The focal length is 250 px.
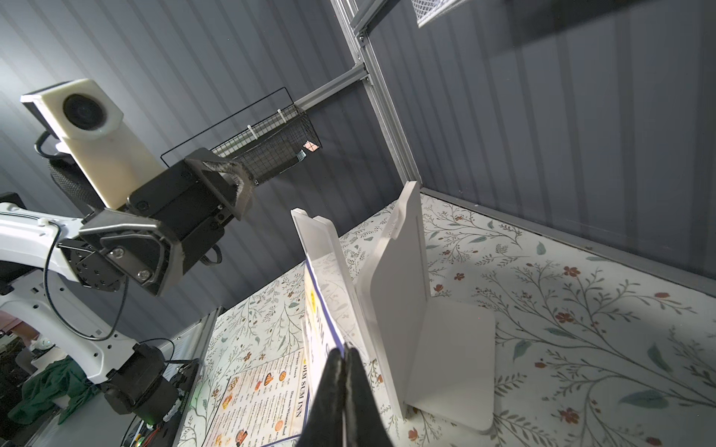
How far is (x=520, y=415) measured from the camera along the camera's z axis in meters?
0.252

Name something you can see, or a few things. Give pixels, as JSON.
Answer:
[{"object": "racked menu", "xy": [314, 317]}]

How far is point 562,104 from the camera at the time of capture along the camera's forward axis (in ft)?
1.117

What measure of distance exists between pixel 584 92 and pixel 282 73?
622mm

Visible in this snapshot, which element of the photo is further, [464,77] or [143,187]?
[464,77]

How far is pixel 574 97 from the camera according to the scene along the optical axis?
0.324 metres

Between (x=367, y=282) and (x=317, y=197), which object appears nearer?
(x=367, y=282)

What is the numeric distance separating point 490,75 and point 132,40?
0.760m

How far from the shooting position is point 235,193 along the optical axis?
0.765ft

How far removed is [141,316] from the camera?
28.69 inches

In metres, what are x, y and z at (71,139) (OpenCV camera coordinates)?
(-0.185, -0.050, 0.168)

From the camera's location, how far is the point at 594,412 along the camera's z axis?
23.0 centimetres

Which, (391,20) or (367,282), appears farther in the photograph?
(391,20)

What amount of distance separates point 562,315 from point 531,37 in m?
0.337

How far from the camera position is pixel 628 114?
0.937 ft

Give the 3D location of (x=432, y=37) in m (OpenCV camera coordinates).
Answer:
(0.164, -0.327, 0.481)

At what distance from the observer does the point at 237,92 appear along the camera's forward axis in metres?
0.649

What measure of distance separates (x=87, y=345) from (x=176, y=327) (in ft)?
1.261
